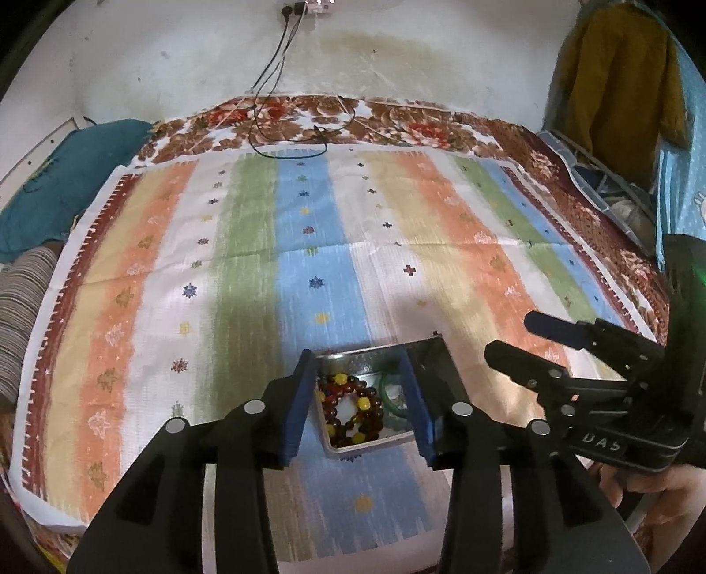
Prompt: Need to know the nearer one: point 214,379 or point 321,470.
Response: point 321,470

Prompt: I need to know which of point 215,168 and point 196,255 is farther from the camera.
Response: point 215,168

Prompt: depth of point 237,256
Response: 0.390 metres

